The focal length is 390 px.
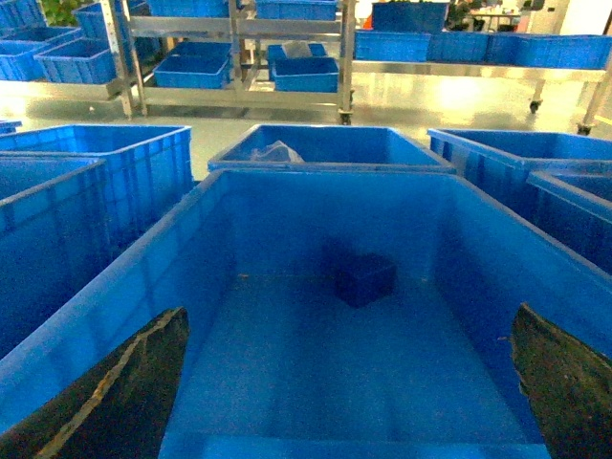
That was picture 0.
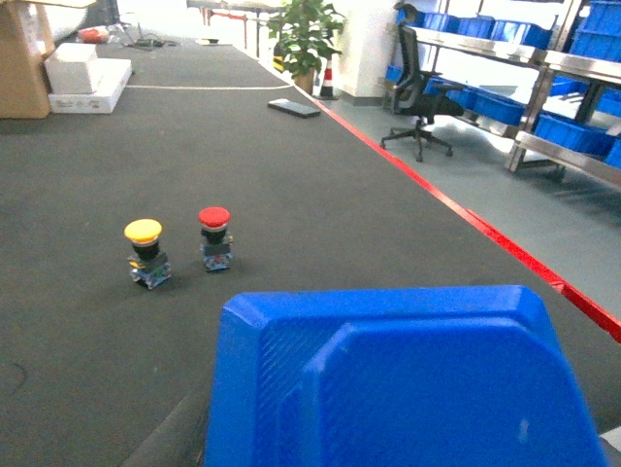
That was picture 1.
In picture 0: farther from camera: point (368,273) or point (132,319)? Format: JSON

{"answer": "point (368,273)"}

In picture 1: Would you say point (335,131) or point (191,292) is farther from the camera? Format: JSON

{"answer": "point (335,131)"}

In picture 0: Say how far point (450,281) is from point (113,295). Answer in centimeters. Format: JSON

{"answer_cm": 38.5}

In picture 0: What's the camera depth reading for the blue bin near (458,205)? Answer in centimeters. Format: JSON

{"answer_cm": 46.4}

